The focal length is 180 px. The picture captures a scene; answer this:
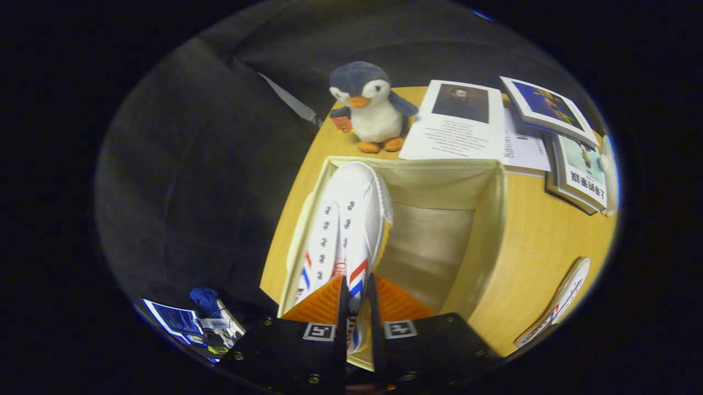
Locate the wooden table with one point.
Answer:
(527, 263)

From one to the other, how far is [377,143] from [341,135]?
0.511 ft

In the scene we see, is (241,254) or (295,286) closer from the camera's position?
(295,286)

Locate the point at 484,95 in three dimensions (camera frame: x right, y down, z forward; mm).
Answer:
(274, -269, 239)

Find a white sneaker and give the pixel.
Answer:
[351,219]

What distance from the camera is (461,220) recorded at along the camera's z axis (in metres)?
0.269

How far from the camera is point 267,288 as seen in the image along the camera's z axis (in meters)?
0.468

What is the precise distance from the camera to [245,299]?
0.779 m

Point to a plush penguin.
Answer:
(370, 107)

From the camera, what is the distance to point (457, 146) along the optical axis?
0.803ft

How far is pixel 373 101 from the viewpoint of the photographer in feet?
0.842

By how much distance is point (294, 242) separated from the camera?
45.9 cm

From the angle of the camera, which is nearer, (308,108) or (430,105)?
(430,105)

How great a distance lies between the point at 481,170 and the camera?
135 mm

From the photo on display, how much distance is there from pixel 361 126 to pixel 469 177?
26.5 cm

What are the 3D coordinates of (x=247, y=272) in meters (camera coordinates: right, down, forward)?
(-0.603, 0.432, 0.794)

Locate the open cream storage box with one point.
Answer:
(491, 219)

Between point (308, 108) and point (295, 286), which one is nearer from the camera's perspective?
point (295, 286)

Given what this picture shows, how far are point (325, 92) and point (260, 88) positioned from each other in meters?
0.339

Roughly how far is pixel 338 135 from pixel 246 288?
1.023m

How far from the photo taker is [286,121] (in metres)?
0.812
